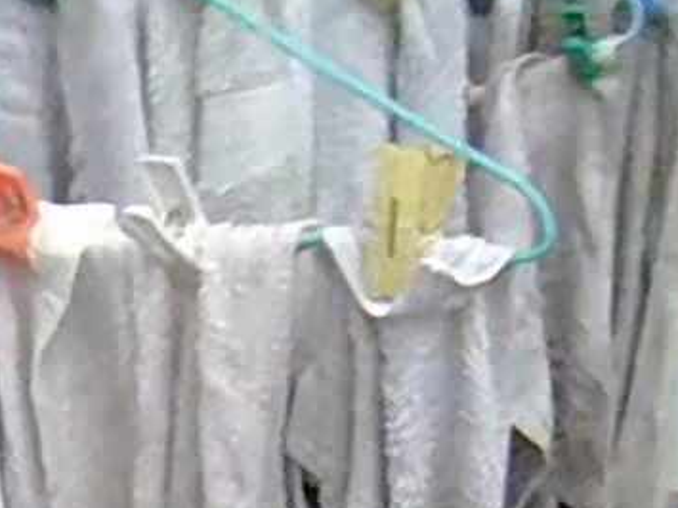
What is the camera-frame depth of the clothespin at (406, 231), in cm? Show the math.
Edge pixels: (411, 144), (391, 300)
Physical size parallel to the image plane: about 6.1 cm
Apparent size = sqrt((411 - 391)^2 + (300 - 144)^2) = 157 px
Focal length: about 1280 px
Distance = focal length * physical size / apparent size = 1280 * 6.1 / 157 = 49.7 cm
